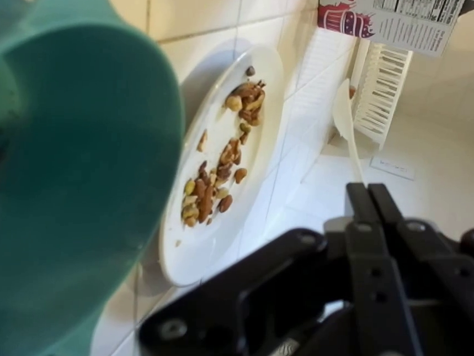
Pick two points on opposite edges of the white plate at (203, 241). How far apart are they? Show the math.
Physical span ≈ 19.9 cm
Edges: (182, 285), (262, 45)
Span in pixels = √((262 − 182)² + (285 − 45)²) = 253 px
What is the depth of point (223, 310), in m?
0.091
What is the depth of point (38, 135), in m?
0.147
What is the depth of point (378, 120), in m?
1.078
